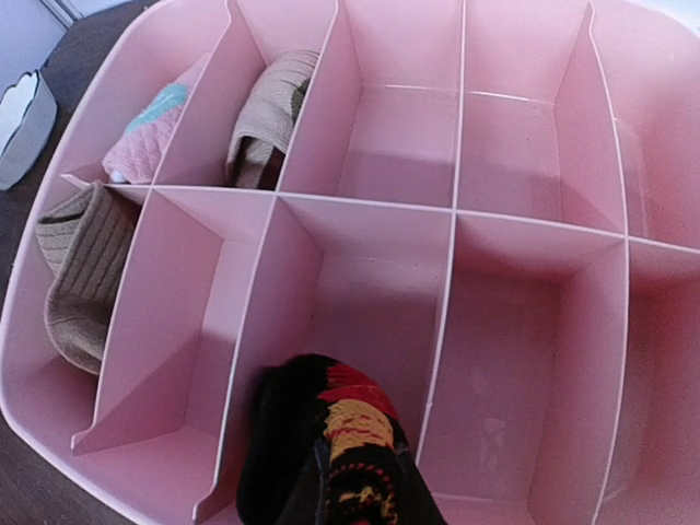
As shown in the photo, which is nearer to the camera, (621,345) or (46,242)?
(621,345)

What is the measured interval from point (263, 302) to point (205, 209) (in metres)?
0.054

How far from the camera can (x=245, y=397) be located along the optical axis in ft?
0.382

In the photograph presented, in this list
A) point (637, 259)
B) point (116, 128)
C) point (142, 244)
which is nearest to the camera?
point (637, 259)

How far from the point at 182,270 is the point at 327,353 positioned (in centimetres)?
7.9

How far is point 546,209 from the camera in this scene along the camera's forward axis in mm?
172

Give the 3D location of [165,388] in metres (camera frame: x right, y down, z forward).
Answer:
(-0.090, 0.061, 0.154)

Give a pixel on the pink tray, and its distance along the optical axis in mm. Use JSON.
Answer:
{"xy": [514, 143], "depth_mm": 185}

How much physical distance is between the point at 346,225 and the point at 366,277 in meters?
0.040

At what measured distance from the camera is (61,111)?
11.32 inches

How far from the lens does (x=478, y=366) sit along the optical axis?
0.516 ft

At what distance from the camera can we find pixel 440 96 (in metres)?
0.201

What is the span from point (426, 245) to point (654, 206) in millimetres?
142

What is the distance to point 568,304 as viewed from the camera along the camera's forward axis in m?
0.148

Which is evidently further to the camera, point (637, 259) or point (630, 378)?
point (630, 378)

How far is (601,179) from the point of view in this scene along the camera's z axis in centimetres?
12.7

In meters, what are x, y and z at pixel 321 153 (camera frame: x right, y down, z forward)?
(-0.015, -0.048, 0.161)

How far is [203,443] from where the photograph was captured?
6.16 inches
